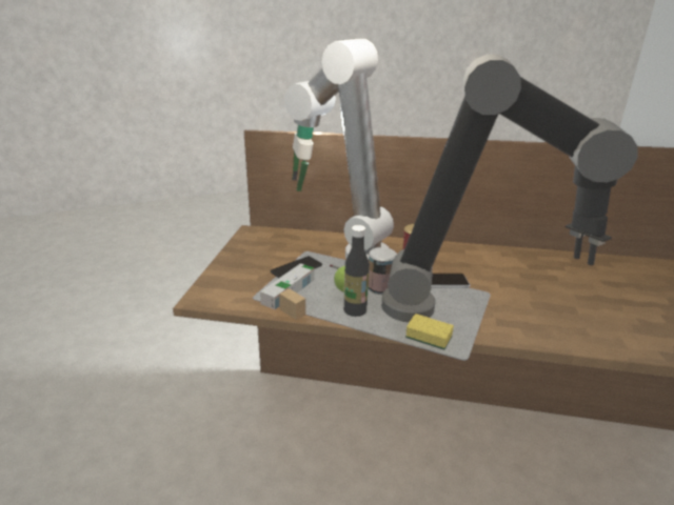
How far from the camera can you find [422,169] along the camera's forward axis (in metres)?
1.661

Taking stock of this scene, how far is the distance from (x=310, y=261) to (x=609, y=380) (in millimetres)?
1280

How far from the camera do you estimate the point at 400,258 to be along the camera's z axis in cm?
122.0

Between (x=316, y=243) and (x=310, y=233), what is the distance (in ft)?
0.281

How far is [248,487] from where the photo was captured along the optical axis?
1.670 metres

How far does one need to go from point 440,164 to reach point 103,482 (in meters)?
1.557

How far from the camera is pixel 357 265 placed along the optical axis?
1.166 m

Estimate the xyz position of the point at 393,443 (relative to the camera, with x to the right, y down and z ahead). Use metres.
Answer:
(0.212, 0.724, 1.864)

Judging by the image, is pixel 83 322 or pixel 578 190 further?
pixel 83 322

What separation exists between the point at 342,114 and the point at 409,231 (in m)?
0.379

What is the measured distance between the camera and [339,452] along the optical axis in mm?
1815

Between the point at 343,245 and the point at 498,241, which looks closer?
the point at 343,245

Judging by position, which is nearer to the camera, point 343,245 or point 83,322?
point 343,245

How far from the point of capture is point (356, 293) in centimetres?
119.8

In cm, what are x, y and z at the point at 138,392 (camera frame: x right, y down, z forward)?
(-85.4, 60.5, 205.5)

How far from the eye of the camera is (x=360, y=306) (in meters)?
1.219

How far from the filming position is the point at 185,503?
1.607m
